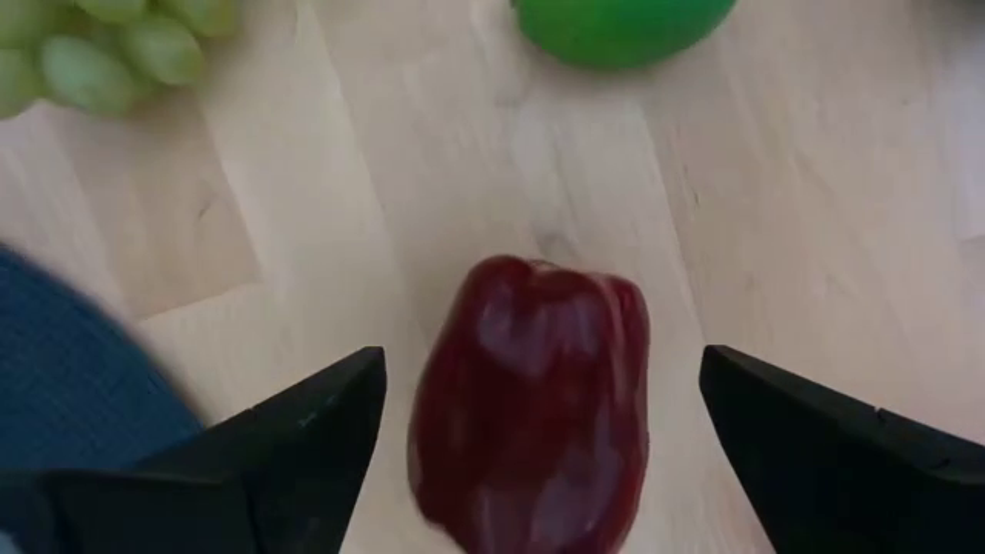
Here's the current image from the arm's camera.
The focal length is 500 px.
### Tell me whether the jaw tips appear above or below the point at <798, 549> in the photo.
Above.

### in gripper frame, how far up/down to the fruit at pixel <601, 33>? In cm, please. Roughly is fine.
Up by 7 cm.

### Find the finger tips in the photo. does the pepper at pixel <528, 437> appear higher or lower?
Lower.

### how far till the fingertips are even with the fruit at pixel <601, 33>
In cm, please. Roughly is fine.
5 cm.

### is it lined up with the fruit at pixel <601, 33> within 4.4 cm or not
No.

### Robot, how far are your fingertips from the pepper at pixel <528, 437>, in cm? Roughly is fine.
3 cm.

